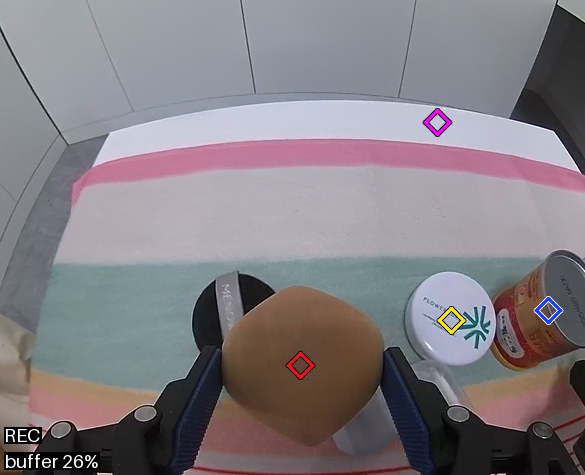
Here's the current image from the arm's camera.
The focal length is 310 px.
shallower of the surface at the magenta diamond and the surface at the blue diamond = The surface at the blue diamond.
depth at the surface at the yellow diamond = 15.0 cm.
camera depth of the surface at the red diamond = 10.6 cm.
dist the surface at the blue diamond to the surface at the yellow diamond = 5.7 cm.
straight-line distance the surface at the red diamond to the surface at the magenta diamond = 26.4 cm.
